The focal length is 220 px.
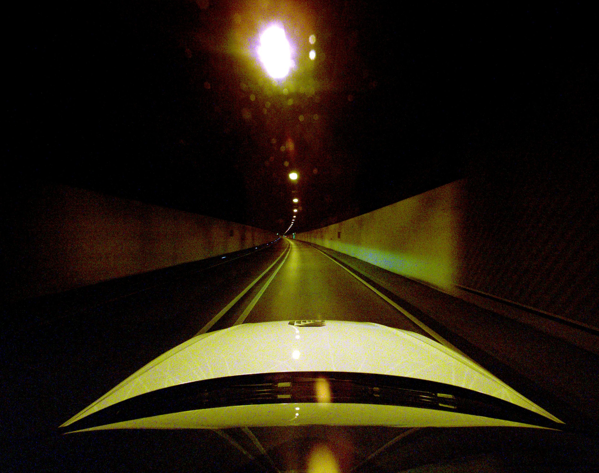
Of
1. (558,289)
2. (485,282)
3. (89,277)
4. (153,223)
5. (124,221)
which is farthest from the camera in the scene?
(153,223)

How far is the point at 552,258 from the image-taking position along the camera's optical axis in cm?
299

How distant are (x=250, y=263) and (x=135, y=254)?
5.29 metres

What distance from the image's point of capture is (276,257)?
16.8 m

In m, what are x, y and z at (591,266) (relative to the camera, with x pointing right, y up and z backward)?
(3.31, -0.36, -2.58)

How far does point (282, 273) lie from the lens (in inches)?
362

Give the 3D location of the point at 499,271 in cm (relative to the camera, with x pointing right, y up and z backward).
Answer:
(333, -61, -380)

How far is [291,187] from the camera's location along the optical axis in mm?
15391

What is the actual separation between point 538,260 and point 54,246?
386 inches

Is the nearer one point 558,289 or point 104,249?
point 558,289

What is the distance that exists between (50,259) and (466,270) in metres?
9.53

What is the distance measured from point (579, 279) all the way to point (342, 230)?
52.0ft

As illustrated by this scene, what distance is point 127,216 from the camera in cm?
785

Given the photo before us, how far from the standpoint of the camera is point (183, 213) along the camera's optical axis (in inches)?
455

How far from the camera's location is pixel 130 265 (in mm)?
8010

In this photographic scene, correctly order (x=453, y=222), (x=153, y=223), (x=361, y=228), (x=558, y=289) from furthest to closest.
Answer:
(x=361, y=228)
(x=153, y=223)
(x=453, y=222)
(x=558, y=289)

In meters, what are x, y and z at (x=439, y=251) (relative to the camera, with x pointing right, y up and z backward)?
(3.40, -0.40, -5.60)

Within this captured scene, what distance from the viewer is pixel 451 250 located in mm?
5162

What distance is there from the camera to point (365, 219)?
12.2 metres

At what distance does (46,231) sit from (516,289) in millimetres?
9689

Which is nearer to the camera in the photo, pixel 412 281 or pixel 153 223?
pixel 412 281

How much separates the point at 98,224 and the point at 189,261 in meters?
5.48
